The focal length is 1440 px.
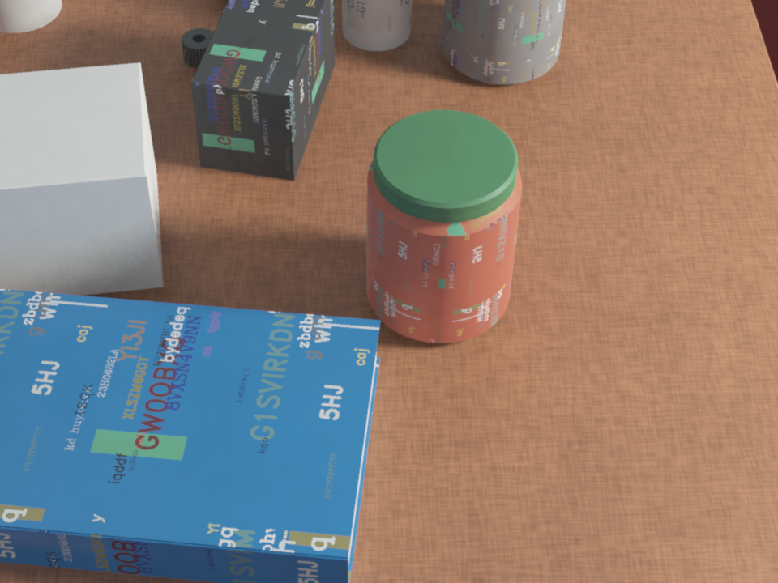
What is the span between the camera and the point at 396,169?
0.80 metres

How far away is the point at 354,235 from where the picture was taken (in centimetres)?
93.3

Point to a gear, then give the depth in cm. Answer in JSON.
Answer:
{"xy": [195, 45], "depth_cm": 103.3}

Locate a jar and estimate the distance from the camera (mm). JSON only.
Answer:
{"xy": [442, 225], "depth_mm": 797}

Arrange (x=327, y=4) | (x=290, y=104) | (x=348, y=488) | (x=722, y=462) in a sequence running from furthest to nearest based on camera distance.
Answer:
(x=327, y=4) > (x=290, y=104) > (x=722, y=462) > (x=348, y=488)

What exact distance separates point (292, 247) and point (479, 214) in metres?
0.17

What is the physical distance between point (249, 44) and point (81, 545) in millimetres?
361

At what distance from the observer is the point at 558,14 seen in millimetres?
1006

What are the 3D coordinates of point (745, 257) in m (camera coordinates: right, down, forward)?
(0.228, -0.022, 0.924)

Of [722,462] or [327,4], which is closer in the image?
[722,462]

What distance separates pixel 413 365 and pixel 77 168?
228mm

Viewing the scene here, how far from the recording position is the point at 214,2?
1097 mm

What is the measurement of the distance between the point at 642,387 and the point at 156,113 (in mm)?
394

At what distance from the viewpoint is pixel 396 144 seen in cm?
81.7

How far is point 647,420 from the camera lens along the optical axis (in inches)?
32.89

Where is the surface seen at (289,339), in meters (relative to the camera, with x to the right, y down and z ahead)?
(-0.057, 0.028, 0.828)

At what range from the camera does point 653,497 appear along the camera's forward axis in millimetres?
800

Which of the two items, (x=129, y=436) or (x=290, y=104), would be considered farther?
(x=290, y=104)

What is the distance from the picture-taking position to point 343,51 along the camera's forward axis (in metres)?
1.06
